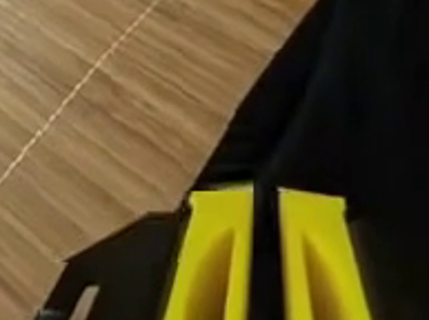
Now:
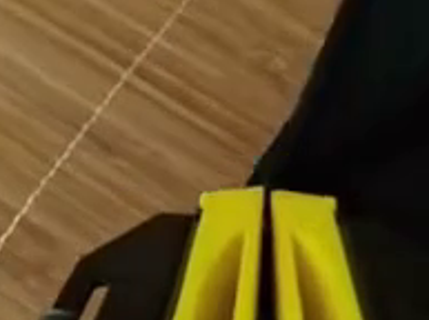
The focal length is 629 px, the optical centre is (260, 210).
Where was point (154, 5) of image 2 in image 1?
out of view
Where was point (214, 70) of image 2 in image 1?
out of view
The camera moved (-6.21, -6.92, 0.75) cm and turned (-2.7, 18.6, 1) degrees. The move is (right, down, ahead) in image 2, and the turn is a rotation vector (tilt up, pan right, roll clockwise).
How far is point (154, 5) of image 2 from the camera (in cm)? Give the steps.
In image 1: out of view, so can't triangulate
Depth by eye ≈ 23.9 cm
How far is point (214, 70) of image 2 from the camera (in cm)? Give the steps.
In image 1: out of view, so can't triangulate
Depth by eye ≈ 23.6 cm
